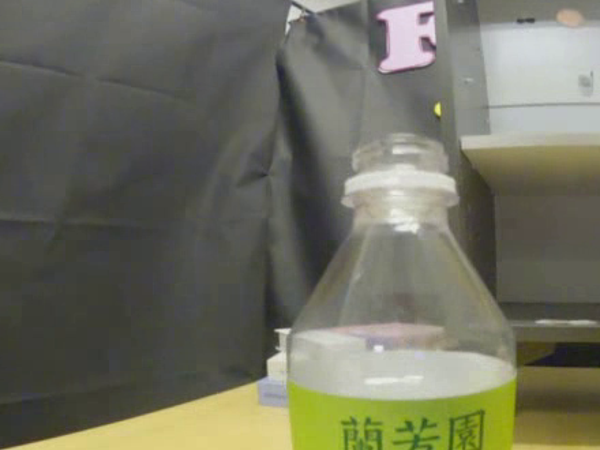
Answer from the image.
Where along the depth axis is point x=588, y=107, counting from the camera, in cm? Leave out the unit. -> 61
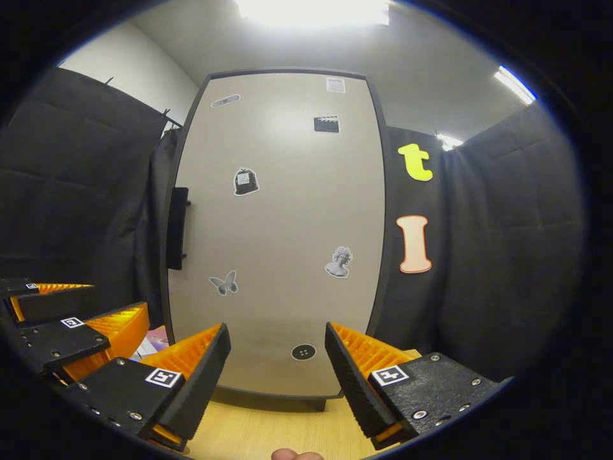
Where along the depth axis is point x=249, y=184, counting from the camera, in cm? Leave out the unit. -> 31
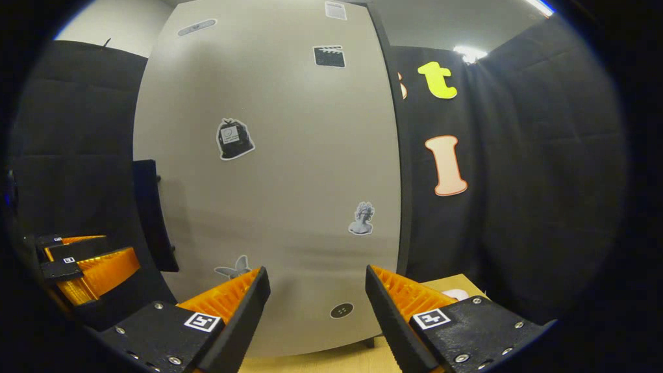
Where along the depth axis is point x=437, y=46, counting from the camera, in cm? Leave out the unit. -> 82
